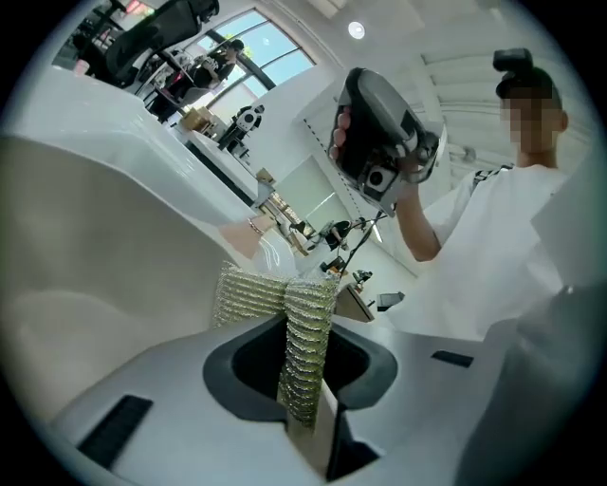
Measured from the camera, the closer of pixel <196, 212> and pixel <419, 165> is pixel <419, 165>.
The distance from the camera to pixel <320, 337> is 79mm.
The depth at pixel <304, 125> is 3432mm.
Looking through the camera, pixel <266, 176> is about 3312mm away.
